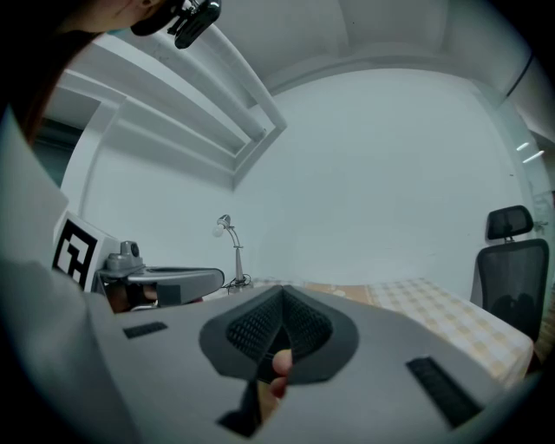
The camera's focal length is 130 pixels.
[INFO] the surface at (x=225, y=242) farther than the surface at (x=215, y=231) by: 41.0 centimeters
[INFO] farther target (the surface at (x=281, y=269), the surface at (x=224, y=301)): the surface at (x=281, y=269)
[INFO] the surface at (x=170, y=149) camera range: 61.4 centimeters
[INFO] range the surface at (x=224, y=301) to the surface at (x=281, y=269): 76.5 centimeters
